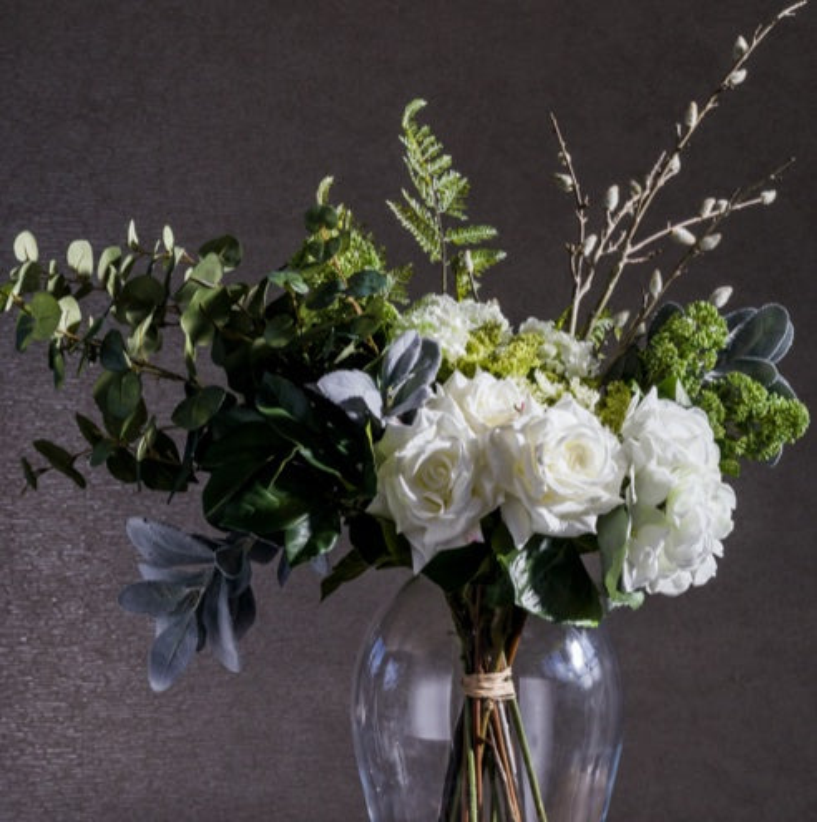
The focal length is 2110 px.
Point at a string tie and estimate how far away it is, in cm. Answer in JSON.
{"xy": [490, 686], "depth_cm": 158.5}
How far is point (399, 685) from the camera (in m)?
1.598
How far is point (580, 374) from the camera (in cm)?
154.6
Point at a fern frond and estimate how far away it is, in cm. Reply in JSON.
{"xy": [440, 206], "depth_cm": 164.5}
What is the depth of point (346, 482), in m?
1.504
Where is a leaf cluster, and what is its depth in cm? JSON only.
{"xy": [193, 595], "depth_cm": 156.3}
